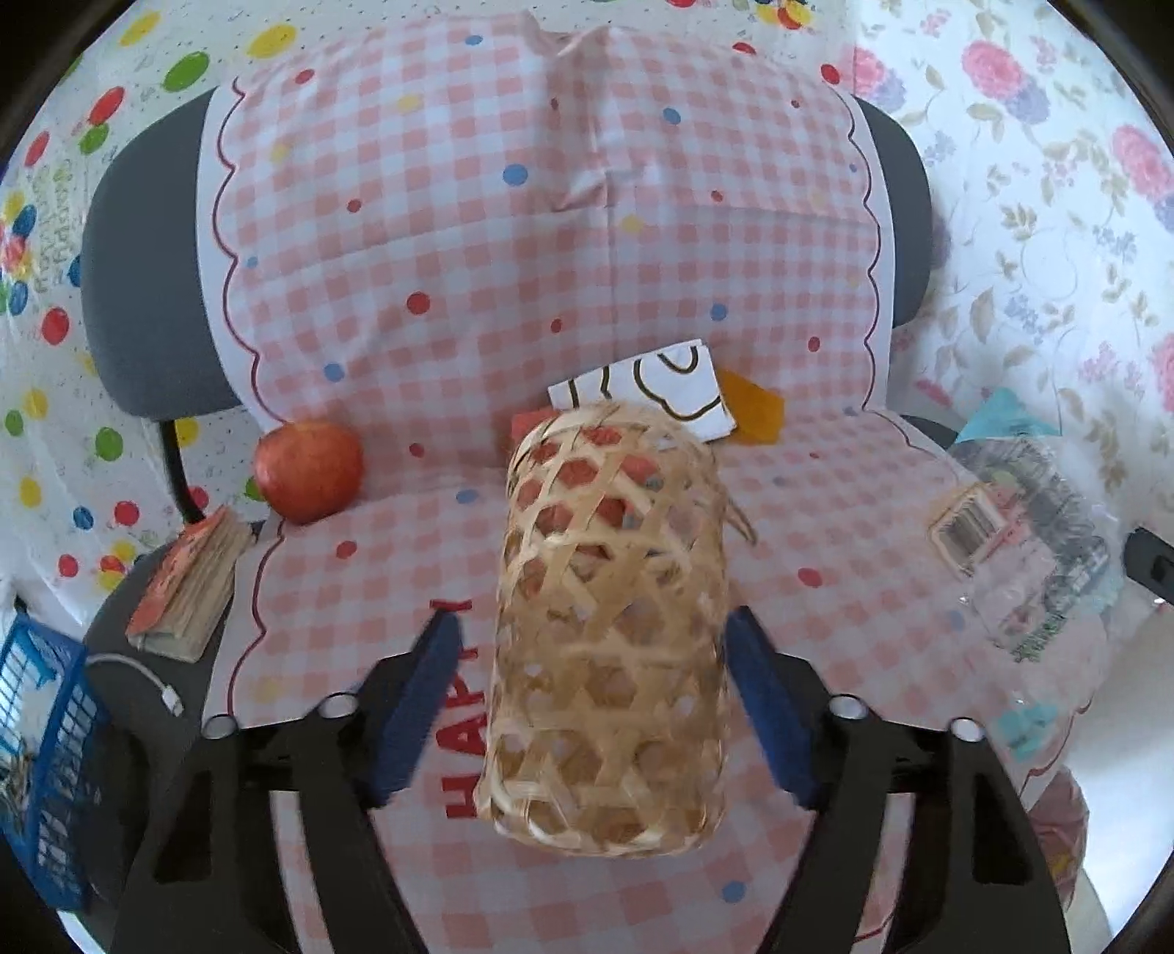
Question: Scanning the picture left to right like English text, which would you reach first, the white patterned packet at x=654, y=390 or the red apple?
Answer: the red apple

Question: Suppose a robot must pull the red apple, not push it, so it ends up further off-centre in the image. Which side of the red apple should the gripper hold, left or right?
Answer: left

